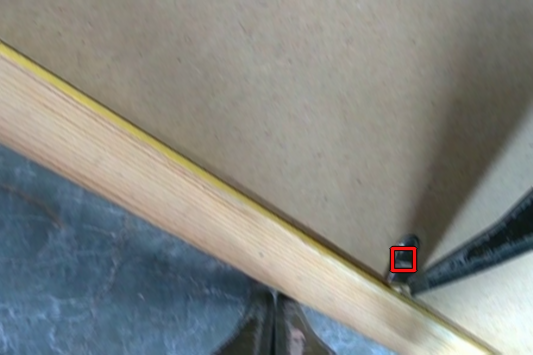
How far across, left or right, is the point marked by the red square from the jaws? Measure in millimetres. 39 millimeters right
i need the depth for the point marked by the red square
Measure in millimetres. 152 millimeters
